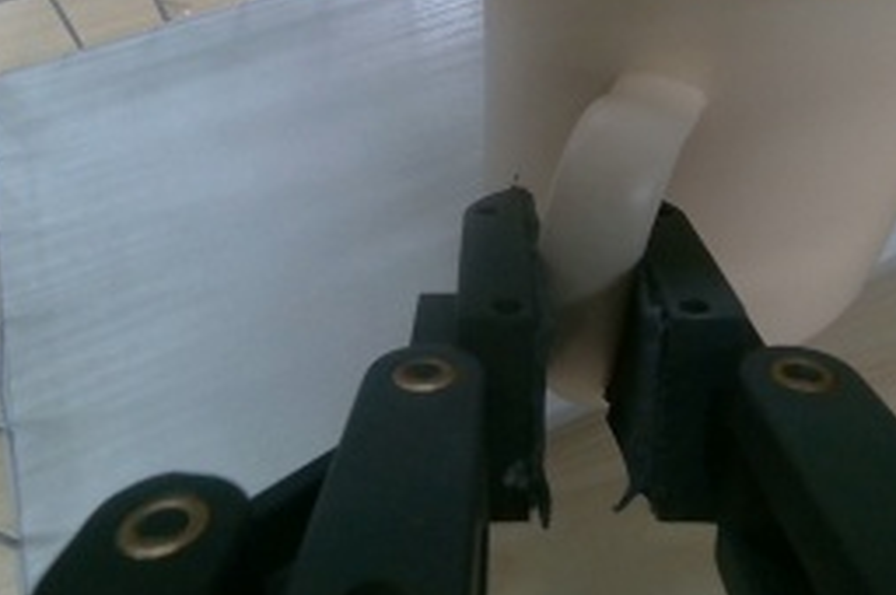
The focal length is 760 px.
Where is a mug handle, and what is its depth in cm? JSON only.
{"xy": [631, 134], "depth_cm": 8.5}
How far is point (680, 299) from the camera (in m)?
0.080
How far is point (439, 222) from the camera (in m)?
0.185
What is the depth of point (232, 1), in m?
0.247
